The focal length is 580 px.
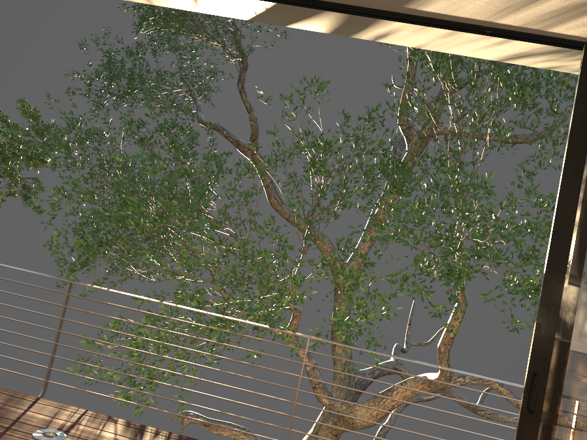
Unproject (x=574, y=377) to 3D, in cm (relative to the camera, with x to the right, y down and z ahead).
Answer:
(120, 67, 243)

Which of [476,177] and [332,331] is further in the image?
[332,331]

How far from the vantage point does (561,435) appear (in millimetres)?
2421

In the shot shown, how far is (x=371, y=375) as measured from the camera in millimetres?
11780

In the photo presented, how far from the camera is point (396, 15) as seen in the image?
8.81 feet

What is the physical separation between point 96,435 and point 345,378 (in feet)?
27.9

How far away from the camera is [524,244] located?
730cm

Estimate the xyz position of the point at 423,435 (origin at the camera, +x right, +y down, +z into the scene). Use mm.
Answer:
(791, 1310, 3528)

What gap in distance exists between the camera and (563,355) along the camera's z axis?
244cm

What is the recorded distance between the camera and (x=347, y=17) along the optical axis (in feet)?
9.71

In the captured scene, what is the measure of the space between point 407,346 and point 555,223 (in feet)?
40.4

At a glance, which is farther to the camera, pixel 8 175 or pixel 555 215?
pixel 8 175

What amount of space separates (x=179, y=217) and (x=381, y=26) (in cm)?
487

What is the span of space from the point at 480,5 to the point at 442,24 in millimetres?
384

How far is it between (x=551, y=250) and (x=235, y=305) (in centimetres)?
446

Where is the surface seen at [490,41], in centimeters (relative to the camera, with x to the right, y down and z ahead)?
(100, -91, 286)

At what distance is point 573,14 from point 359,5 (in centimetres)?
95

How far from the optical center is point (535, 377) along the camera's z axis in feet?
8.03

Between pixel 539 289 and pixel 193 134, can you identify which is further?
pixel 193 134

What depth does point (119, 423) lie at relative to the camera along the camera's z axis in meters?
3.69

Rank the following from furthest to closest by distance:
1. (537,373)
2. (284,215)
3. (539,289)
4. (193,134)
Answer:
(284,215) > (193,134) > (539,289) > (537,373)

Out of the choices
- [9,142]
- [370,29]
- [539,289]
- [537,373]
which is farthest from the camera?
[9,142]

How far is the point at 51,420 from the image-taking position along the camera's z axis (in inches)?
139
